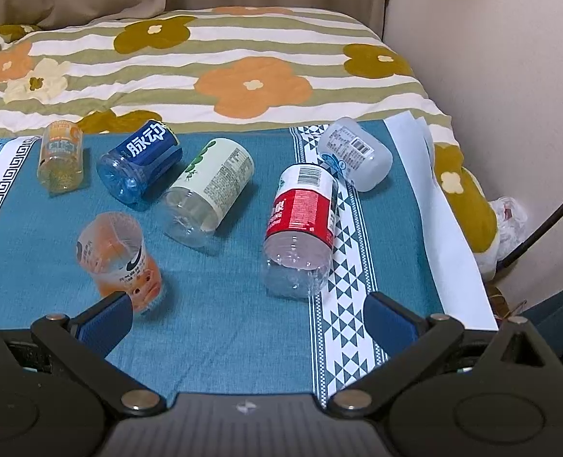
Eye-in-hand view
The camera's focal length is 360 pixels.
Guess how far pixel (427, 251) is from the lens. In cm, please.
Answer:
34.5 cm
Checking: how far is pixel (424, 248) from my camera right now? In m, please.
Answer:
0.377 m
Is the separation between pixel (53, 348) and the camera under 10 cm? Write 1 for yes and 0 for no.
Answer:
1
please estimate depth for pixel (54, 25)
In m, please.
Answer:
1.177 m
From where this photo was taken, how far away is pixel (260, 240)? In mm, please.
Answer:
375 mm
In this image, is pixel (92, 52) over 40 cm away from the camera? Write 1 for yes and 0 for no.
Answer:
1
